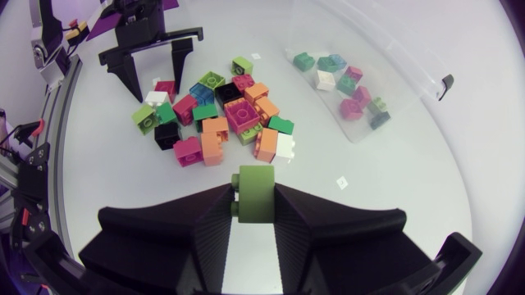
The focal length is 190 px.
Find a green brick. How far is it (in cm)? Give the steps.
Position in the image: (255, 184)
Edge pixels: (252, 165), (252, 223)
Span in the image = 223 - 165 = 58 px
Real span: about 3.1 cm
Depth = focal length * real span / span in the image = 190 * 3.1 / 58 = 10.2 cm
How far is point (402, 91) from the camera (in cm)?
15.3
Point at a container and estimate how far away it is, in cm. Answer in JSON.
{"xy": [393, 90], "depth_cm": 16.6}
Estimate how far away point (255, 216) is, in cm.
9.1
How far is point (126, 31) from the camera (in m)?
0.143
